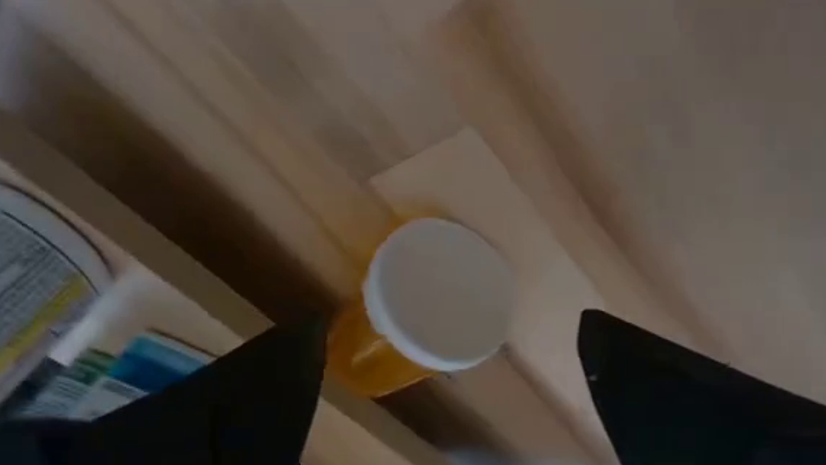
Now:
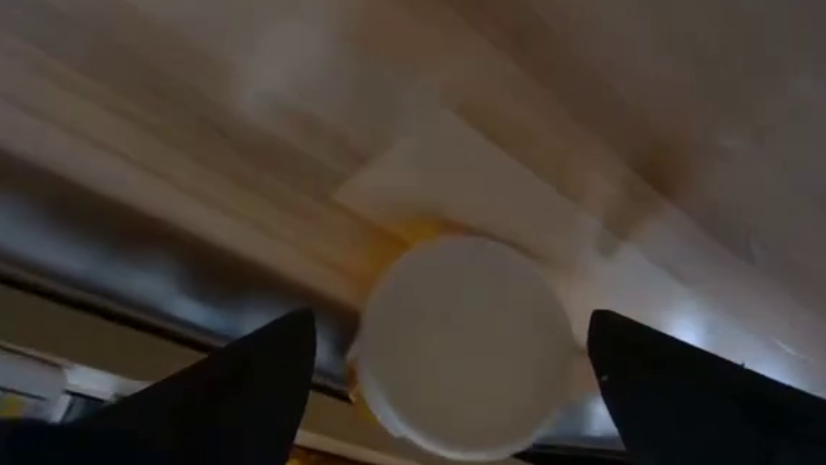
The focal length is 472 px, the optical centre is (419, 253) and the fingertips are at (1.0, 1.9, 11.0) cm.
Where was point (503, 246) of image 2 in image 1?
[473, 234]
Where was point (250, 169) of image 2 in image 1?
[316, 147]
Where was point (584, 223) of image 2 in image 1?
[542, 232]
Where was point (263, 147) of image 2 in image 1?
[336, 132]
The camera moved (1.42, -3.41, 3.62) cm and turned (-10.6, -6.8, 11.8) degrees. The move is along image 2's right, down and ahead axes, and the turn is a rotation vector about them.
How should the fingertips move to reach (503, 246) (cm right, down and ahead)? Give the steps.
Same point in image 1: (473, 234)
Lens distortion: small
With the camera's turn undone = (473, 234) rotated by (10.6, 6.8, -11.8) degrees = (518, 127)
Disparity in y = 127 - 246 = -119 px
Pixels from centre = 127 - 253 = -126 px
Depth = (focal length · move down - pixels from centre · move ahead) / disparity = (472 · (-3.41) - (-126) · 3.62) / (-119) = (-1609.52 - (-456.12)) / (-119) = -1153.4 / (-119) = 9.7 cm
Right of the camera = (x - centre x) · depth / focal length = (503 - 419) · 9.7 / 472 = 1.7 cm
Down from the camera = (y - centre y) · depth / focal length = (246 - 253) · 9.7 / 472 = -0.1 cm
From the fingertips = (right, down, depth) - fingertips = (1.7, -0.1, 9.7) - (1.0, 1.9, 11.0) = (0.7, -2.0, -1.3) cm
Between the fingers? no
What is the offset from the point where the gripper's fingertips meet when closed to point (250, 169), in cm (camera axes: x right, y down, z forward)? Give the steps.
Same point in image 1: (316, 147)
Lens distortion: small
With the camera's turn undone = (316, 147) rotated by (10.6, 6.8, -11.8) degrees = (340, 73)
Disparity in y = 73 - 169 = -96 px
Pixels from centre = 73 - 253 = -180 px
Depth = (focal length · move down - pixels from centre · move ahead) / disparity = (472 · (-3.41) - (-180) · 3.62) / (-96) = (-1609.52 - (-651.6)) / (-96) = -957.92 / (-96) = 10.0 cm
Right of the camera = (x - centre x) · depth / focal length = (250 - 419) · 10.0 / 472 = -3.6 cm
Down from the camera = (y - centre y) · depth / focal length = (169 - 253) · 10.0 / 472 = -1.8 cm
From the fingertips = (right, down, depth) - fingertips = (-3.6, -1.8, 10.0) - (1.0, 1.9, 11.0) = (-4.6, -3.7, -1.0) cm
Between the fingers? no
